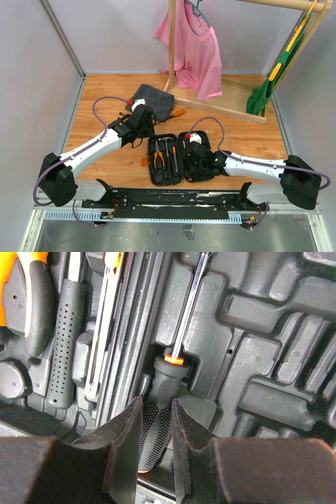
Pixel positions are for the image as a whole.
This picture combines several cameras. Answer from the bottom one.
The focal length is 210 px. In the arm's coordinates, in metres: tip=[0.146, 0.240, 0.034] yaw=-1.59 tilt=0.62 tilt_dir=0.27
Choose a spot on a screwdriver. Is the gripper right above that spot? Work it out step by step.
Screwdriver: pixel (167, 370)
Spot straight below the gripper: (157, 403)
Offset right in the image ~ 0.010 m
Offset up in the image ~ 0.028 m
Image right, in the arm's axes = (cos(yaw), sin(yaw)) = (cos(-1.59), sin(-1.59)) = (-0.019, -1.000)
Image up, in the arm's axes = (-sin(yaw), cos(yaw)) = (1.000, -0.019)
Move = offset right * image right + offset up * image up = 0.010 * (-0.019, -1.000) + 0.028 * (1.000, -0.019) = (0.028, -0.011) m
Target = tip + move = (0.146, 0.240) + (0.028, -0.011) = (0.174, 0.229) m
Length of the move = sqrt(0.028**2 + (-0.011)**2) = 0.030 m
Lined up (within 0.02 m)? 0.030 >= 0.02, so no
